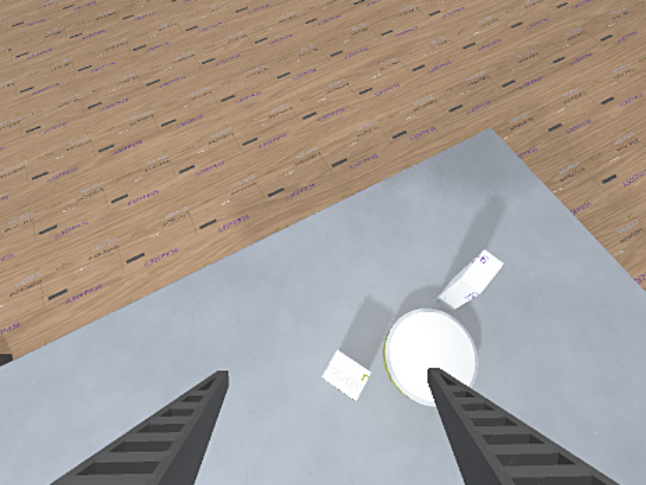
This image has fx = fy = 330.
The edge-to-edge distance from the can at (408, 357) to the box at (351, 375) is 0.017m.
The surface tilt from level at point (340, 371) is 0 degrees.
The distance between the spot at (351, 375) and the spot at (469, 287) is 0.123m.
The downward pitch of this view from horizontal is 69 degrees.
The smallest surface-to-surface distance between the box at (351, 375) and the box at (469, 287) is 0.104m.
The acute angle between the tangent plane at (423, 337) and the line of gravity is 90 degrees.
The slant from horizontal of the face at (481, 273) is 0 degrees.
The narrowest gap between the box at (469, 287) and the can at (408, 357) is 0.011m.
